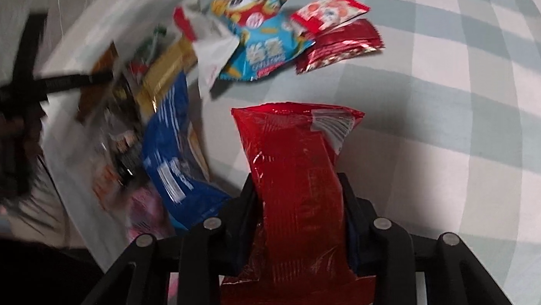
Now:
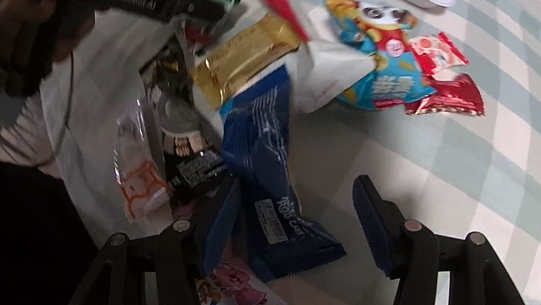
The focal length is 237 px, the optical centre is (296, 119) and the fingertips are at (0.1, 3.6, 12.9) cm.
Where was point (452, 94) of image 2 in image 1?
[335, 39]
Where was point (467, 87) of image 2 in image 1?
[358, 28]
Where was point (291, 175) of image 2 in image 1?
[194, 147]
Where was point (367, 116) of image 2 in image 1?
[261, 87]
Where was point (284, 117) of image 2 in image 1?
[184, 106]
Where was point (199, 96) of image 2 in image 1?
[144, 112]
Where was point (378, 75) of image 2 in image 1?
[247, 48]
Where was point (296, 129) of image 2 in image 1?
[207, 115]
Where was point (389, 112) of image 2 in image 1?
[281, 77]
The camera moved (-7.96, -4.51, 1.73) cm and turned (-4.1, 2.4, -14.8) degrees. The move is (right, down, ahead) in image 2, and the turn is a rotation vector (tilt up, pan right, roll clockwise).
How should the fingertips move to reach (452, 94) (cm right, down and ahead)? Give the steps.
In image 1: (335, 39)
Lens distortion: too large to triangulate
Estimated depth: about 15.2 cm
Right of the camera: about 11.9 cm
Down from the camera: about -1.9 cm
From the fingertips = (right, down, depth) - fingertips = (11.9, -1.9, 15.2) - (0.1, 3.6, 12.9) = (11.8, -5.5, 2.3) cm
Between the fingers? no
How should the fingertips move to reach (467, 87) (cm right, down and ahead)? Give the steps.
In image 1: (358, 28)
Lens distortion: too large to triangulate
Estimated depth: about 15.3 cm
Right of the camera: about 13.8 cm
Down from the camera: about -2.6 cm
From the fingertips = (right, down, depth) - fingertips = (13.8, -2.6, 15.3) - (0.1, 3.6, 12.9) = (13.7, -6.2, 2.4) cm
Between the fingers? no
